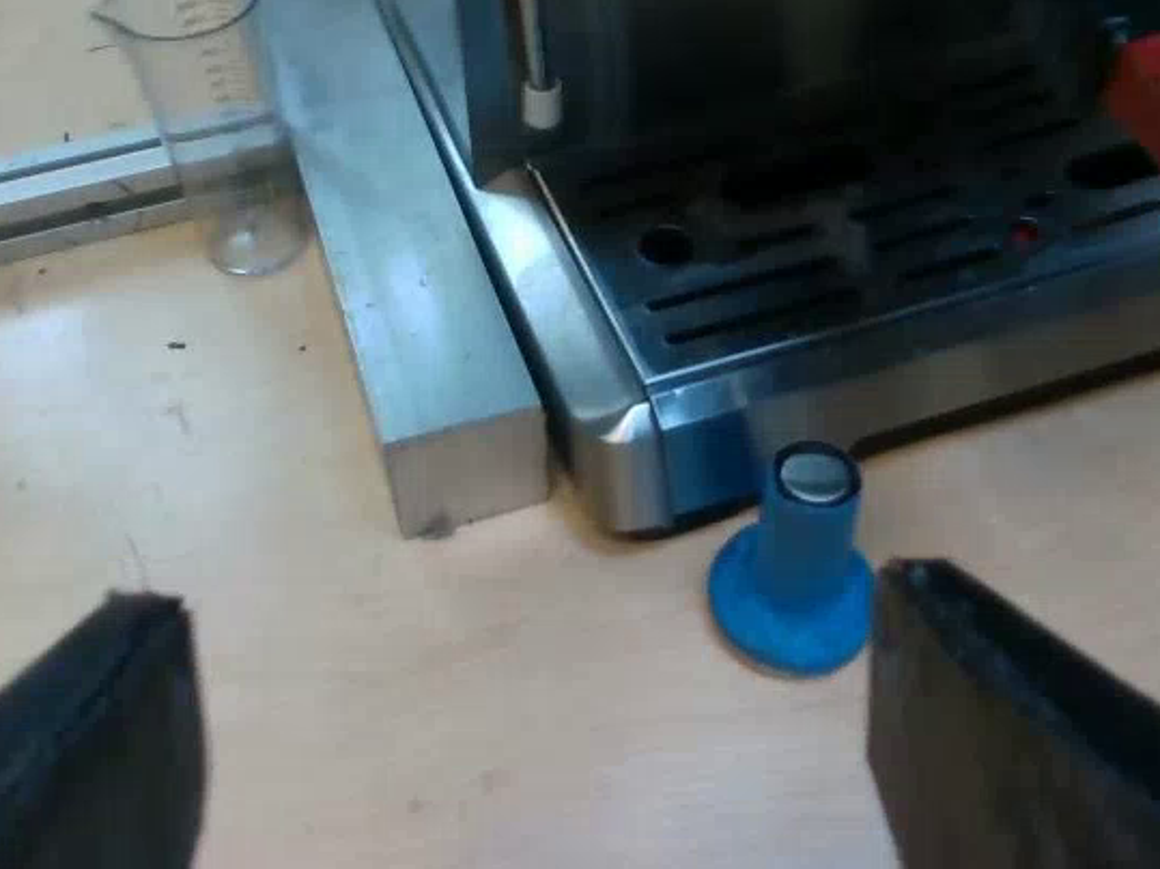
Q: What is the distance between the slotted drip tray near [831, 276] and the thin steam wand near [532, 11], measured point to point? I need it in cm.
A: I get 12.7 centimetres.
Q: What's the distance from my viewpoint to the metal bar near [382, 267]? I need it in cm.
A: About 44.5 centimetres.
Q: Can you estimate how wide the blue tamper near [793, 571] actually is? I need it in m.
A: It's about 0.046 metres across.
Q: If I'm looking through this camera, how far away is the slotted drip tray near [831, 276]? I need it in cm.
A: Estimated at 41.9 centimetres.
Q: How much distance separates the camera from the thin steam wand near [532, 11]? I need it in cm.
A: Its depth is about 41.5 centimetres.
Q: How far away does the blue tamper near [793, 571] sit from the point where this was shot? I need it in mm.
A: Roughly 368 millimetres from the viewpoint.
